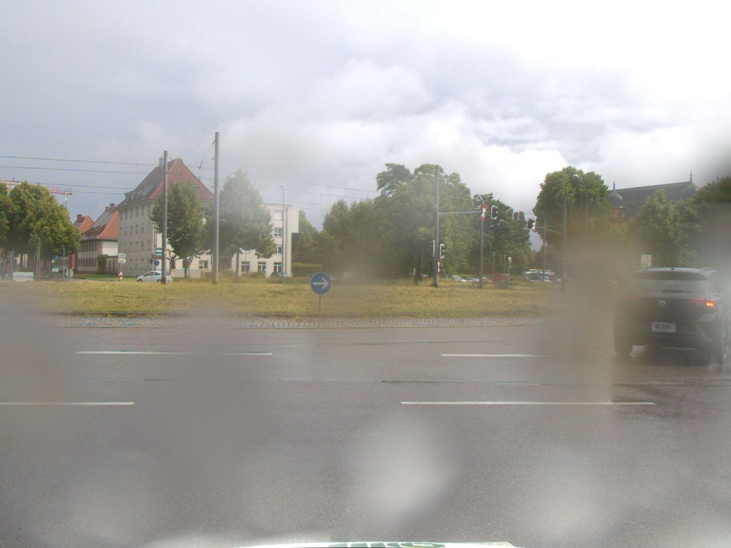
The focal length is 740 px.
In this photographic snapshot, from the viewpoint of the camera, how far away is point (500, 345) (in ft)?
45.9

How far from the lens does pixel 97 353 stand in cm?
1181

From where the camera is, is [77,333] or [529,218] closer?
[77,333]

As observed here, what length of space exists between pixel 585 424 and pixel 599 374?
145 inches

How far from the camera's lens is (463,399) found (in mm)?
8647

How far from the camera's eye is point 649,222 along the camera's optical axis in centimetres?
7280

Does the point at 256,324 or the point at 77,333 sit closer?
the point at 77,333

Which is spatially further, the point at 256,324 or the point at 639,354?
the point at 256,324

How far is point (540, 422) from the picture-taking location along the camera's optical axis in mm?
7380

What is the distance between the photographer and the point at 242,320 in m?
17.9

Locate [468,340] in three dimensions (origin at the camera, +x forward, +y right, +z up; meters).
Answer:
(15.00, 2.07, -1.29)

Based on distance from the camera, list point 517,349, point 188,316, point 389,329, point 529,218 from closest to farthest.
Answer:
point 517,349, point 389,329, point 188,316, point 529,218

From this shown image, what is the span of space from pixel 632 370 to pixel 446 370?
10.0 feet

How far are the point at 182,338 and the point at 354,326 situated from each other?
449 cm

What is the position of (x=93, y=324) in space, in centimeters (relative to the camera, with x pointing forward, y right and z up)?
(1621, -602, -107)

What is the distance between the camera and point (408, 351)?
42.2 feet

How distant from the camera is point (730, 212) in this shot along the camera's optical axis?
6083 cm

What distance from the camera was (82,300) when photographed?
2187 centimetres

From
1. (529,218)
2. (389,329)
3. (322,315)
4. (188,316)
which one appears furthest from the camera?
(529,218)

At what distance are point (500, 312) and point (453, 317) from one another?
2110mm

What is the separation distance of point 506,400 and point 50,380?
584cm

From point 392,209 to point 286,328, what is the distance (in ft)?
206

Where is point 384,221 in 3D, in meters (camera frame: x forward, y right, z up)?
(78.38, 1.94, 5.34)
